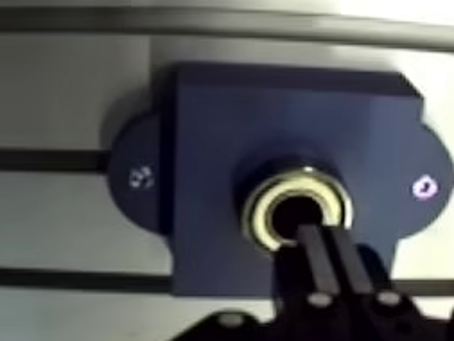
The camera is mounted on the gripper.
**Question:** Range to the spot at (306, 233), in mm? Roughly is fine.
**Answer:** 170

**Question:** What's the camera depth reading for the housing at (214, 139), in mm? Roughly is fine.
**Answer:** 204

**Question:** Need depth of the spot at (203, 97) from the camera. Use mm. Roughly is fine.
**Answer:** 199

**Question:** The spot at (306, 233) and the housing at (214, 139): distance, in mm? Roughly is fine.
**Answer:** 48

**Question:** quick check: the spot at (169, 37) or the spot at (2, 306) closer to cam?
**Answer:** spot at (169, 37)

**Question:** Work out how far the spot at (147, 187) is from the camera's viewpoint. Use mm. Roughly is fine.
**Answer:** 226

